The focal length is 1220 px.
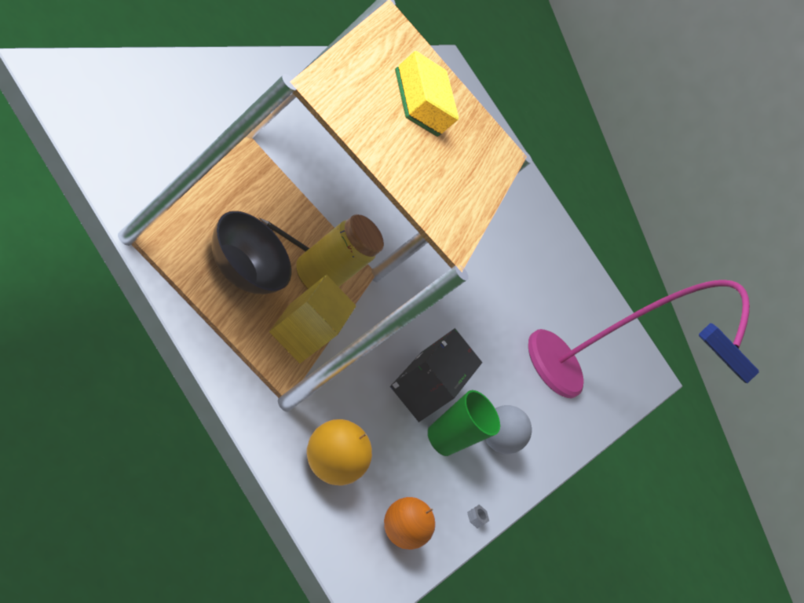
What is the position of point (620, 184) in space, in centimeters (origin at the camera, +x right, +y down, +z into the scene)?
(93.7, -50.3, 524.8)

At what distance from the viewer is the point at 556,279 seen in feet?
7.294

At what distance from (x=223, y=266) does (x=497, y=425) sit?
436 millimetres

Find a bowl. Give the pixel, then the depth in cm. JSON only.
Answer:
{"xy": [250, 253], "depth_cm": 157.3}

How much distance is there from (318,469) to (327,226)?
44.9cm

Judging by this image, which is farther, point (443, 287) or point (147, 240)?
point (147, 240)

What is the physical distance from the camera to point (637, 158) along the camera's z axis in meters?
5.252

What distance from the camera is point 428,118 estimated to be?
1438mm

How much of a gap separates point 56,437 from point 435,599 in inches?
39.85

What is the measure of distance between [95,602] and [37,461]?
0.927 feet

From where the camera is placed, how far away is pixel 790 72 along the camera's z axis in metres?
4.829

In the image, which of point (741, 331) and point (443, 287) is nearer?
point (443, 287)

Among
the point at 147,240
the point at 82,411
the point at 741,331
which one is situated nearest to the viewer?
the point at 147,240

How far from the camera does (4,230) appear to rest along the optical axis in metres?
2.508

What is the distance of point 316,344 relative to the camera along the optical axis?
1.513 metres

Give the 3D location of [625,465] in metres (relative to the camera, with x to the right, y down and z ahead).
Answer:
(0.710, 0.523, 3.893)

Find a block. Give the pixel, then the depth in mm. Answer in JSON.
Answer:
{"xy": [312, 319], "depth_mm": 1497}

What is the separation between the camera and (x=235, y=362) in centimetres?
145.9

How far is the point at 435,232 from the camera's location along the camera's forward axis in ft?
4.380
